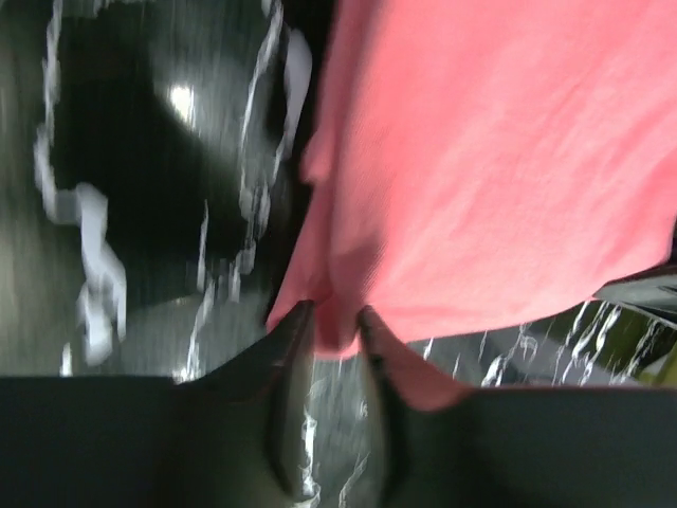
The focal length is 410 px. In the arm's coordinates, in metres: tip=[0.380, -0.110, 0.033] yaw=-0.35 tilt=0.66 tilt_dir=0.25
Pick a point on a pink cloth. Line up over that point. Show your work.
Pink cloth: pixel (490, 164)
Spot straight below the gripper: (334, 311)
Error right in the image: about 0.065 m
Error up in the image: about 0.046 m
Image right, in the arm's axes = (cos(yaw), sin(yaw)) = (cos(-0.35), sin(-0.35)) = (0.939, -0.343)
Image up, in the arm's axes = (-sin(yaw), cos(yaw)) = (0.343, 0.939)
Move = error right * image right + error up * image up = 0.065 * (0.939, -0.343) + 0.046 * (0.343, 0.939) = (0.077, 0.021) m
Target = tip + move = (0.380, -0.110) + (0.077, 0.021) = (0.457, -0.089) m
Length of the move = sqrt(0.077^2 + 0.021^2) = 0.080 m
Lined up before the move (within 0.02 m)? 0.080 >= 0.02, so no
